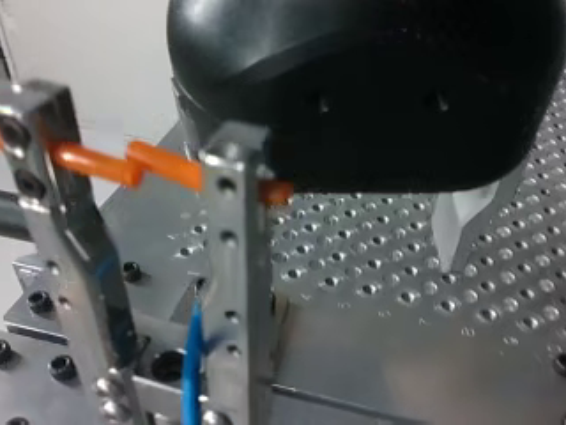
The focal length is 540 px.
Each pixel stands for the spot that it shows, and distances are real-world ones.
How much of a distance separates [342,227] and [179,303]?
4.18 inches

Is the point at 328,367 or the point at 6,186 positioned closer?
the point at 328,367

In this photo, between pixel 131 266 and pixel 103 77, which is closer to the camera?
pixel 131 266

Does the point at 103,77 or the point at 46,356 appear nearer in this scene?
the point at 46,356

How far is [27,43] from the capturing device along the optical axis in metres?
1.580

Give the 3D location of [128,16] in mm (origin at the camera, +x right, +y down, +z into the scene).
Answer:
(-407, -516, 1456)

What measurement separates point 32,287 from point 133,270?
0.155 ft

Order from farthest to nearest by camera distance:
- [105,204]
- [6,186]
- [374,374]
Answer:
[6,186] > [105,204] > [374,374]

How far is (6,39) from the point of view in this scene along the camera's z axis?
1589 millimetres

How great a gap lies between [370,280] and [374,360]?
0.165ft

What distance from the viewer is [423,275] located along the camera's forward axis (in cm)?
28.4

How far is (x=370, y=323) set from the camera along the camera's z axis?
10.13 inches

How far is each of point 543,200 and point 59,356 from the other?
29.2cm

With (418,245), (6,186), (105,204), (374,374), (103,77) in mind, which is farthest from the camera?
(103,77)

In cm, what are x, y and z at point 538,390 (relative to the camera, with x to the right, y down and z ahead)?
(11.2, 7.8, 23.0)

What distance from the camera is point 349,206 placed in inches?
12.97

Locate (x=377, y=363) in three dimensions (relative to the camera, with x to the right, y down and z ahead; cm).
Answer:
(4.3, 6.8, 23.9)

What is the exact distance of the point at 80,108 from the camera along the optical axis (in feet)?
5.492

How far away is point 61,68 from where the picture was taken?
63.11 inches

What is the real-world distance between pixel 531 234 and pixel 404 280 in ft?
0.304

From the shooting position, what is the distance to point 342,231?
1.020ft

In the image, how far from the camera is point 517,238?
1.018 ft

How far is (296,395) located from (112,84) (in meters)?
1.522
